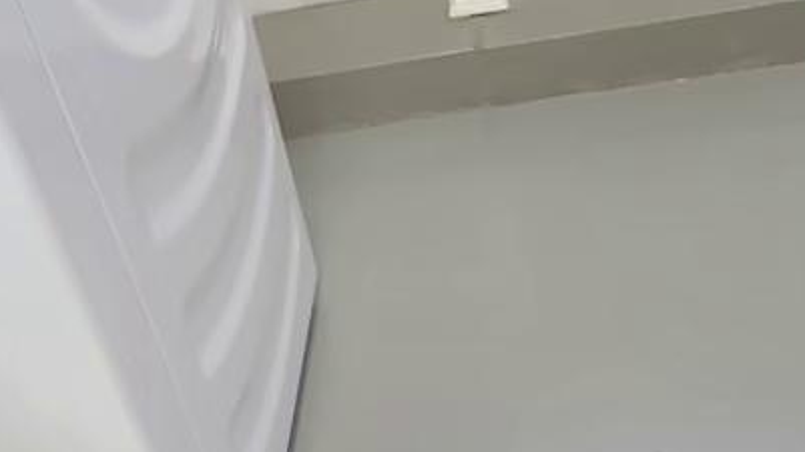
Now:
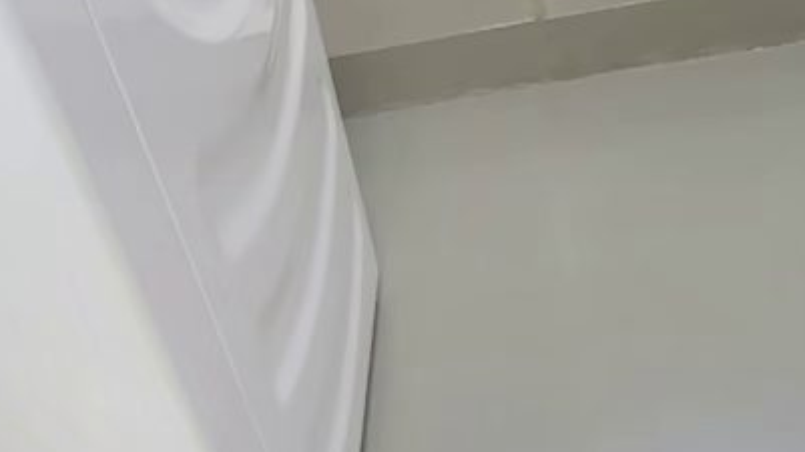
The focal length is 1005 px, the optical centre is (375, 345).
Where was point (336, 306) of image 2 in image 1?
[268, 300]
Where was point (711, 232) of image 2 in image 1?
[623, 244]
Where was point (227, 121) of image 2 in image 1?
[160, 125]
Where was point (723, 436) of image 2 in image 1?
[616, 424]
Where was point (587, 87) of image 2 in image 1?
[523, 112]
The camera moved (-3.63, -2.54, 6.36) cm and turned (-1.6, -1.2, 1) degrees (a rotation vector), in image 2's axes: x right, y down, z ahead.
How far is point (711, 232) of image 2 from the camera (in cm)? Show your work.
Match in image 1: (623, 244)
Lens distortion: small
With the camera's turn undone = (623, 244) rotated by (1.6, 1.2, -1) degrees = (644, 210)
Shift in x = 644 − 711 = -67 px
Pixels from centre = 644 − 375 = 269 px
Depth = (focal length × move right − pixels from centre × move ahead) ÷ shift = (1005 × (-3.63) − 269 × 6.36) ÷ (-67) = (-3648.15 − 1710.84) ÷ (-67) = -5358.99 ÷ (-67) = 80.0 cm
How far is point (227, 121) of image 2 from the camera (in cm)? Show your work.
Match in image 1: (160, 125)
Lens distortion: small
With the camera's turn undone = (160, 125) rotated by (1.6, 1.2, -1) degrees = (177, 100)
Shift in x = 177 − 227 = -50 px
Pixels from centre = 177 − 375 = -198 px
Depth = (focal length × move right − pixels from centre × move ahead) ÷ shift = (1005 × (-3.63) − (-198) × 6.36) ÷ (-50) = (-3648.15 − (-1259.28)) ÷ (-50) = -2388.87 ÷ (-50) = 47.8 cm
